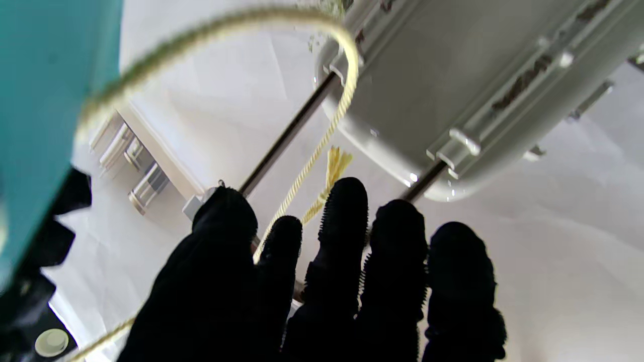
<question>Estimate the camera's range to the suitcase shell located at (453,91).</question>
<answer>Approximately 7.1 inches.</answer>
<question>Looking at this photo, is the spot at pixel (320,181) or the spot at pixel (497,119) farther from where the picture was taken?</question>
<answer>Farther: the spot at pixel (320,181)</answer>
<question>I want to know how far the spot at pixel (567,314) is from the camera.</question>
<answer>It's 13.4 inches away.</answer>
